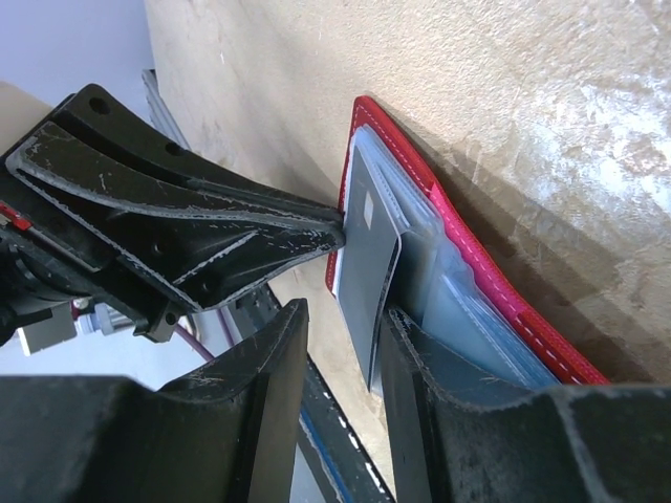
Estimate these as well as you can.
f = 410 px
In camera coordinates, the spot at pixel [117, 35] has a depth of 52.5 centimeters.
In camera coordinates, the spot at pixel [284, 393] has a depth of 9.9 centimeters.
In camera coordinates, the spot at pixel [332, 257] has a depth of 19.4 centimeters.
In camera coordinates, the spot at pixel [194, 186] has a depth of 17.1 centimeters.
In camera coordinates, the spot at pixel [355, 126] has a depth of 15.6 centimeters.
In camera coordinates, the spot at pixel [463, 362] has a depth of 8.8 centimeters.
